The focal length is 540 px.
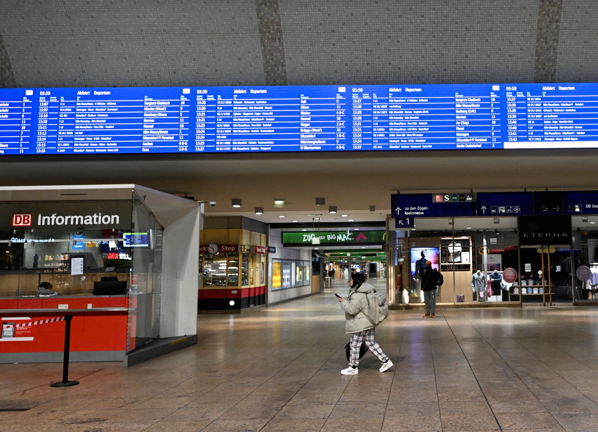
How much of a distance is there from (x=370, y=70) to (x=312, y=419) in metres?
6.34

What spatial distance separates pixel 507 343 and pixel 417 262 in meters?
9.38

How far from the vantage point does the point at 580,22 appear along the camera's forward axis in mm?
8523

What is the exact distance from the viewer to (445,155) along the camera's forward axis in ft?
29.5

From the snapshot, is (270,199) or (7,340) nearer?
(7,340)

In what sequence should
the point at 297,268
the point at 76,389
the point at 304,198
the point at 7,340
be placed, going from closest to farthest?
the point at 76,389
the point at 7,340
the point at 304,198
the point at 297,268

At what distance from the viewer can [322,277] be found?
3959 centimetres

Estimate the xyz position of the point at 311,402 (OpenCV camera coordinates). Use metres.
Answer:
(0.12, 1.82, 5.22)

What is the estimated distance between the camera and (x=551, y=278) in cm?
1875

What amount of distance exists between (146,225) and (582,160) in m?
7.41

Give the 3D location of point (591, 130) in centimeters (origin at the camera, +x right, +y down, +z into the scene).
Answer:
(472, -138, 867)

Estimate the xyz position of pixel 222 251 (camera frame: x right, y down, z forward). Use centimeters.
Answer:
(-271, 124, 1894)

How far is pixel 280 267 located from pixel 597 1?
18.1m

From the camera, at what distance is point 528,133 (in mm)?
8789

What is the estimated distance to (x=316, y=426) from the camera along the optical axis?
14.3 ft

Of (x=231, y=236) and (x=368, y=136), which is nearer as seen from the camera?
(x=368, y=136)

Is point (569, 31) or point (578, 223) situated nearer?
point (569, 31)

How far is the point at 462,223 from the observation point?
18406mm

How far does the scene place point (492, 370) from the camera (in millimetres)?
6676

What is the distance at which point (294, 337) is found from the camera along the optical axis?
10727mm

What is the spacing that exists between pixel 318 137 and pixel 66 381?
510 centimetres

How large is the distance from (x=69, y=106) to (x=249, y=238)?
11462 mm

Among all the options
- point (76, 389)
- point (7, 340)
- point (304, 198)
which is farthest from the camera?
point (304, 198)
